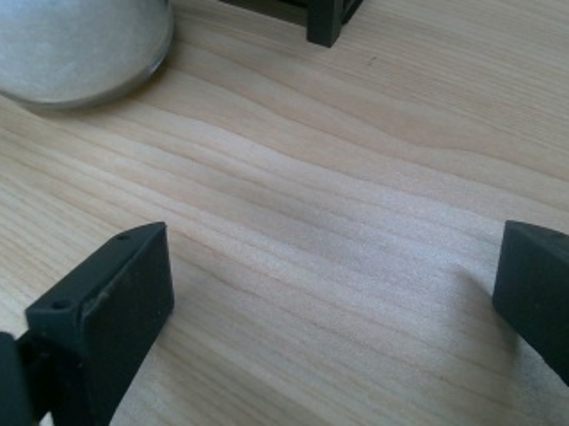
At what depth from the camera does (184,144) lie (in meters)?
0.14

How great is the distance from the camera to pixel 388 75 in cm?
14.9

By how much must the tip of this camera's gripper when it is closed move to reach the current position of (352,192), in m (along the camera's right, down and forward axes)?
(0.010, -0.013, 0.013)

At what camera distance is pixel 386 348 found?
10.1 cm

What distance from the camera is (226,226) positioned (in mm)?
119

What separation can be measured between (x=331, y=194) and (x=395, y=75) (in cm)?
6.0

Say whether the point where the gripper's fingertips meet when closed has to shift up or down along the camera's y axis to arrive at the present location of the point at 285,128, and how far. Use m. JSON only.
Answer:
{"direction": "up", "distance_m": 0.037}

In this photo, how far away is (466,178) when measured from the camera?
4.93 inches

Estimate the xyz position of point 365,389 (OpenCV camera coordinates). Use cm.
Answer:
(2.0, 4.4, 9.6)

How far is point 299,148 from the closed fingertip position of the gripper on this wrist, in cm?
3.7

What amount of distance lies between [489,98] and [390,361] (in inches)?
4.08

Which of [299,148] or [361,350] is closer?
[361,350]

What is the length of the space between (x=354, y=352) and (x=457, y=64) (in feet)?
0.39

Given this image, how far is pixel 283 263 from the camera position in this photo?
11.3 centimetres

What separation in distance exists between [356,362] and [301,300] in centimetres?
2.2

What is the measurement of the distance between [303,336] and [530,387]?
5.5 cm

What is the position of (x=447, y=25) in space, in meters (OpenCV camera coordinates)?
(0.070, -0.080, 0.162)

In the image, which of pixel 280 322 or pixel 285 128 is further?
pixel 285 128

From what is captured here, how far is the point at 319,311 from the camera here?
10.6 cm

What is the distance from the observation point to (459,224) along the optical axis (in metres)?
0.12

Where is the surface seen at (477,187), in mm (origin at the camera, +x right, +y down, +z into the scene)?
(63, -8, 124)

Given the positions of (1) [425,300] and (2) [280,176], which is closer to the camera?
(1) [425,300]

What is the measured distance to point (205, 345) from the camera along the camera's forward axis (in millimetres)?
103

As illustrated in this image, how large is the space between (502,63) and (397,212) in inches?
3.29
